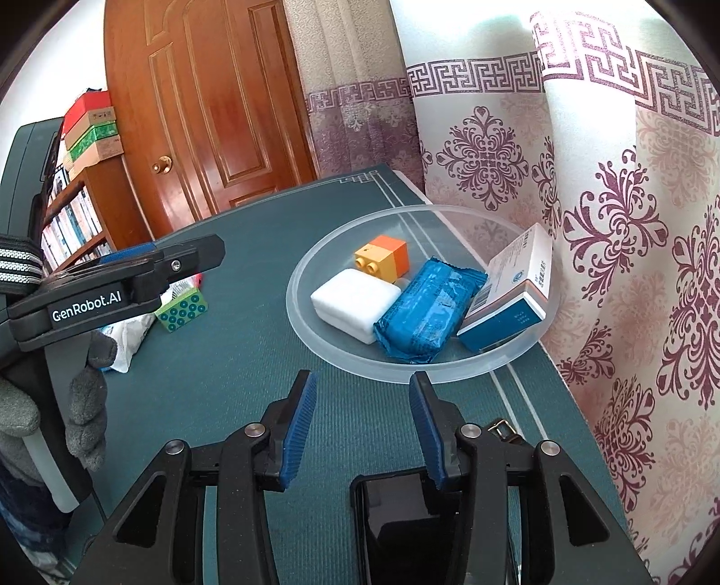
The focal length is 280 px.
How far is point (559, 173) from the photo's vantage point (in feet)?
0.438

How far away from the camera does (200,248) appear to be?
126 millimetres

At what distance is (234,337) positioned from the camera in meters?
0.244

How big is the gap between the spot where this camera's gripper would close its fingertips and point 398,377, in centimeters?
2.3

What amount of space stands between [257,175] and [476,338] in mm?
964

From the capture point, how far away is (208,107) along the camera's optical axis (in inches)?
26.42

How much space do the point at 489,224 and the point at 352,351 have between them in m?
0.192

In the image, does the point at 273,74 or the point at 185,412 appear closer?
the point at 185,412

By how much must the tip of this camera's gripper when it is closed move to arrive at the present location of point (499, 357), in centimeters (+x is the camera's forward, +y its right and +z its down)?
(0.6, 7.4, -0.8)

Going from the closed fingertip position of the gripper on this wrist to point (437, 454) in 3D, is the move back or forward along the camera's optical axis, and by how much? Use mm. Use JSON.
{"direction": "back", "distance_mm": 60}

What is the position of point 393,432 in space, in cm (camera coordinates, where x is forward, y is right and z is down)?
(15.3, 1.9, 7.6)

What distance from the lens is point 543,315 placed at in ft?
0.427

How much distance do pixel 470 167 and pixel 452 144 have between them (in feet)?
0.131

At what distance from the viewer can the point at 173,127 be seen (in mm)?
675

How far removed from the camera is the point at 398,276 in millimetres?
255

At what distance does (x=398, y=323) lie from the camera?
180 mm

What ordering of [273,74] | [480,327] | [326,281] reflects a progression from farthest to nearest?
[273,74] > [326,281] > [480,327]

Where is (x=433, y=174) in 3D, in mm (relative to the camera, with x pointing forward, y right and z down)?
(366, 105, -191)

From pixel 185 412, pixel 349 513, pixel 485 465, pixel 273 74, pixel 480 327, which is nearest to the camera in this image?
pixel 485 465

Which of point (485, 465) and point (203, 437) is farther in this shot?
point (203, 437)

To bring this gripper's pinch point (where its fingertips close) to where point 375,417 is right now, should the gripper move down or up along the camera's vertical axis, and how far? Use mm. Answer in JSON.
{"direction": "down", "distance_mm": 34}

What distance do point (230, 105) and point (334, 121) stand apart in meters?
0.514

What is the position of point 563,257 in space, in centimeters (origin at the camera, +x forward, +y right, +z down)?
(15.0, 13.7, -3.2)

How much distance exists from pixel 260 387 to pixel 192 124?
39.73 inches

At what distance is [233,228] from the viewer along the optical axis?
477 millimetres

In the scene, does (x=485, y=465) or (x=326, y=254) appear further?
(x=326, y=254)

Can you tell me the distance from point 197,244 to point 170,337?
8.22 inches
